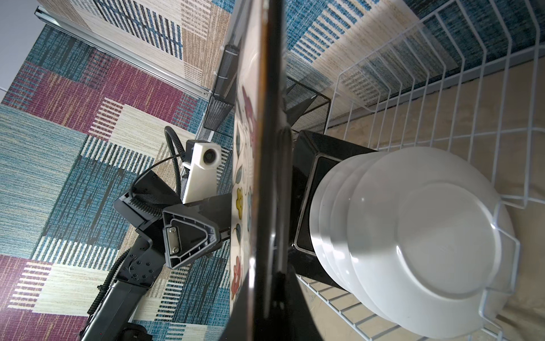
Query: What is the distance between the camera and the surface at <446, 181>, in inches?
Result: 8.3
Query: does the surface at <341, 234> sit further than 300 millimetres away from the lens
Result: no
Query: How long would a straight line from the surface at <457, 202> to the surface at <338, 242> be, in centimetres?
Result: 13.2
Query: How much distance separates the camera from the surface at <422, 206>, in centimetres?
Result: 20.6
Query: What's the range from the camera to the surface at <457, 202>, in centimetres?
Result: 20.8
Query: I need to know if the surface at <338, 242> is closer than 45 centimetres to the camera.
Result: yes
